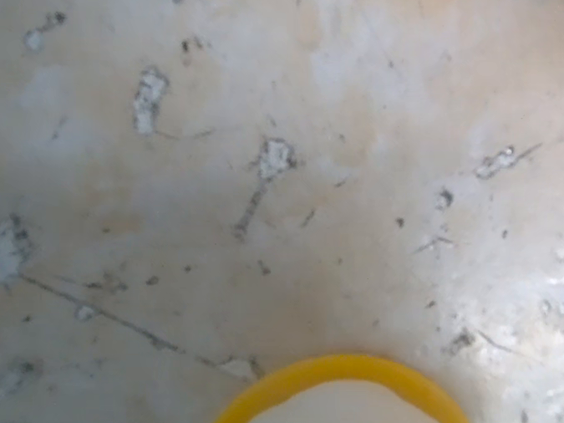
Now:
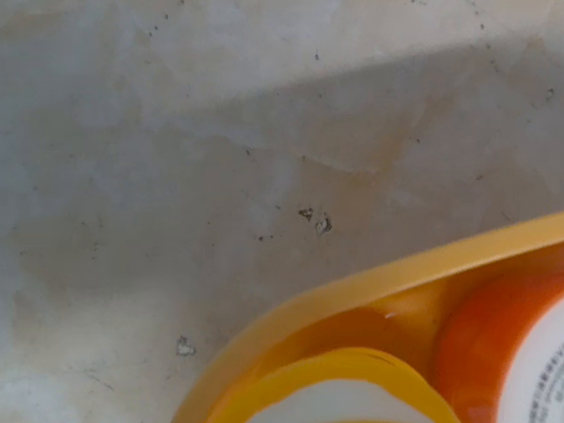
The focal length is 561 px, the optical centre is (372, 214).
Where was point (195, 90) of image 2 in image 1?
out of view
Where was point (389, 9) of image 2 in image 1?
out of view
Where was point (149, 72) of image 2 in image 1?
out of view
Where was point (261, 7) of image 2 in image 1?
out of view
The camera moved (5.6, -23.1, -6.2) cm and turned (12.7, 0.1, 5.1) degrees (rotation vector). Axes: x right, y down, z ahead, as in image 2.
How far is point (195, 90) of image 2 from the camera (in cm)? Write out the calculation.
Match in image 1: out of view, so can't triangulate
Depth by eye ≈ 17.7 cm
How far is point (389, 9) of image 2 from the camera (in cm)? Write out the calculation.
Match in image 1: out of view, so can't triangulate
Depth by eye ≈ 18.6 cm
